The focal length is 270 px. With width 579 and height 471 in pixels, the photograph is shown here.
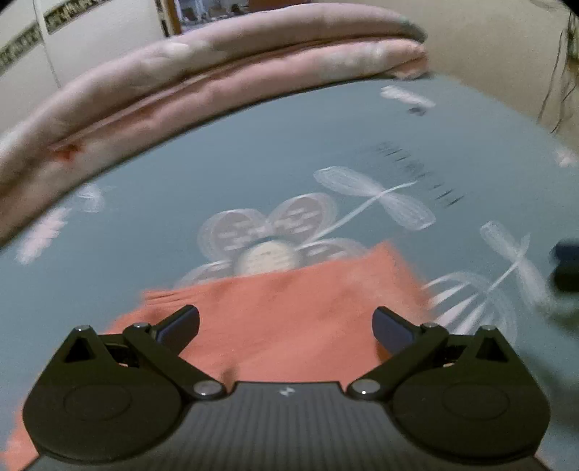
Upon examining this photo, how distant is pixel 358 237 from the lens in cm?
24.5

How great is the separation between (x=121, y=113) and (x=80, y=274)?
314mm

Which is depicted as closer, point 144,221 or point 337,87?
point 144,221

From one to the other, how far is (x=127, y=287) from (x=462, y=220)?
354 mm

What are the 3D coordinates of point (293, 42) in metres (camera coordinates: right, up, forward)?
(0.014, 0.430, 0.460)

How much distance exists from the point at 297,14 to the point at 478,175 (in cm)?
47.6

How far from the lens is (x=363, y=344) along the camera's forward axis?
0.162 meters

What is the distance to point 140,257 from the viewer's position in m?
0.271

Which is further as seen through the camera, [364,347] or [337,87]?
[337,87]

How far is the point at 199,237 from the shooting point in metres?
0.278

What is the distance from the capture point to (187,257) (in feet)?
0.860

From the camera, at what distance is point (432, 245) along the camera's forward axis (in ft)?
0.740

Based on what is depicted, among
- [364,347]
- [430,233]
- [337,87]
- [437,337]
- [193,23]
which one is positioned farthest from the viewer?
[193,23]

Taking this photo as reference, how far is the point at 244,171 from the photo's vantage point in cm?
34.3

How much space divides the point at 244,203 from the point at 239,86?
1.005 feet

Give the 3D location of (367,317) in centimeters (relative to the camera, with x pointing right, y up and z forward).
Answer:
(5.5, -4.9, 17.5)

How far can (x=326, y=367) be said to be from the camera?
0.156 meters

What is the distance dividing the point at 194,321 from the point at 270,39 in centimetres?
55.1

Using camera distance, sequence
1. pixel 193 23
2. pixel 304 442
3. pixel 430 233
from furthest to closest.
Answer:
pixel 193 23, pixel 430 233, pixel 304 442

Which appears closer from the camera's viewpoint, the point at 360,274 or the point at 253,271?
the point at 360,274

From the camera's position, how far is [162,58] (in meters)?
0.372

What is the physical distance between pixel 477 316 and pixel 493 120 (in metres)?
0.471

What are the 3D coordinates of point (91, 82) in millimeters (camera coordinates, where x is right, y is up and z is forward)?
(-362, 303, 337)
